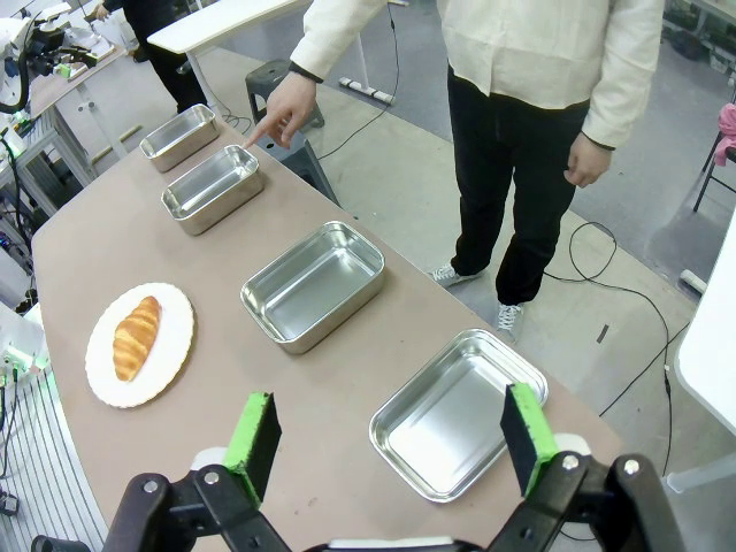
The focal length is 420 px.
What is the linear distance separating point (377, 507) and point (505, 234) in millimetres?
1509

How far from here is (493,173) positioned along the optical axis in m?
1.04

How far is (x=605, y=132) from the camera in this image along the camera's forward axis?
0.59m

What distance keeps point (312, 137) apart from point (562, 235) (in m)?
1.49

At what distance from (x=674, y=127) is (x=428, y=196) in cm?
167.3

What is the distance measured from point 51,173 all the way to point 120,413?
94.01 inches

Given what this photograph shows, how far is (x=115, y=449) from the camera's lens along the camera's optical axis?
1.663 feet

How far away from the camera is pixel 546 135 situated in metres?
0.77

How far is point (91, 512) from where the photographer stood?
59.0cm

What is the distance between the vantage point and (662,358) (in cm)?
126.6

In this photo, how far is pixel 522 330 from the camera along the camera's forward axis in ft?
4.78

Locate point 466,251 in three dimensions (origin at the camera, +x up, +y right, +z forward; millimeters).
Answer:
(115, 340, 1425)

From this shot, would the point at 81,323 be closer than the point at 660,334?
Yes

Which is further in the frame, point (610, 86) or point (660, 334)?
point (660, 334)

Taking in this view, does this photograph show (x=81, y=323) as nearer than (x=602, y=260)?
Yes

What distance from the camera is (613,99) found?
547 millimetres

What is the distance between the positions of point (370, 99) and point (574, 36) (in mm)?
2087

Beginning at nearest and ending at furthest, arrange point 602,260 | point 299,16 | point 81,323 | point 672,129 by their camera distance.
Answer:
point 81,323 < point 602,260 < point 672,129 < point 299,16

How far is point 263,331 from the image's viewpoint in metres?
0.58

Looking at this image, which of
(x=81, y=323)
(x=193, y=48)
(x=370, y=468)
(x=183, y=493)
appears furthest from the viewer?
(x=193, y=48)

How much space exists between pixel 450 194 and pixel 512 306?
70.5 centimetres

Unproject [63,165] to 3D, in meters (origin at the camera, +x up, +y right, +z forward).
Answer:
(0.795, -2.034, 2.166)

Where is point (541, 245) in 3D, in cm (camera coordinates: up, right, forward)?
(11.0, 48.9, 111.1)
